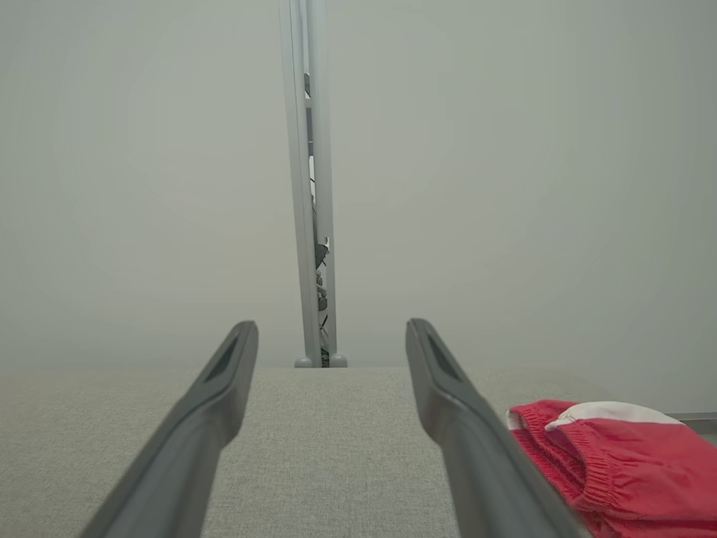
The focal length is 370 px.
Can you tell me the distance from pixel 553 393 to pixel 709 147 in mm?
589

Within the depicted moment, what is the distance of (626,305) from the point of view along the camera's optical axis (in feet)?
2.453

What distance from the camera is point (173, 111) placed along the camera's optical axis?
66.2 centimetres

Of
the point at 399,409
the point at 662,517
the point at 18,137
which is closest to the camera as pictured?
the point at 662,517

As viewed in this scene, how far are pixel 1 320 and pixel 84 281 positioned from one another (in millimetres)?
226

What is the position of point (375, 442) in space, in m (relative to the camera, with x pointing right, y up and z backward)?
(0.015, -0.157, -0.324)

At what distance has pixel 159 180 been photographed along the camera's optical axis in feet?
2.243

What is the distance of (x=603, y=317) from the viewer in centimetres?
75.3

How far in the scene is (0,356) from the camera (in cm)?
72.9

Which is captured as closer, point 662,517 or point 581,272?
point 662,517

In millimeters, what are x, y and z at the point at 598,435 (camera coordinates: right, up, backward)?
(190, -132, -295)

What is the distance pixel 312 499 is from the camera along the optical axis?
0.260 meters

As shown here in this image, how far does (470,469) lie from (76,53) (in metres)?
0.877

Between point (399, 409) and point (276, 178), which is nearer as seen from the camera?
point (399, 409)

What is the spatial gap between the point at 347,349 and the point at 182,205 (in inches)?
17.20

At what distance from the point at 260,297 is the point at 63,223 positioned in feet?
1.364

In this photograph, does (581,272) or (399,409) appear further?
(581,272)

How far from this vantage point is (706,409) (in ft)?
2.601

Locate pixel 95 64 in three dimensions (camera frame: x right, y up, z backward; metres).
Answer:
(-0.469, 0.366, -0.639)

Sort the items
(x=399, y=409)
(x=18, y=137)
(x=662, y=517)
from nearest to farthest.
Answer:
(x=662, y=517), (x=399, y=409), (x=18, y=137)

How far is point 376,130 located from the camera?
2.264 ft

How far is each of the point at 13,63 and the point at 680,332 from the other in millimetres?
1362

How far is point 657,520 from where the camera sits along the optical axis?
0.229 m
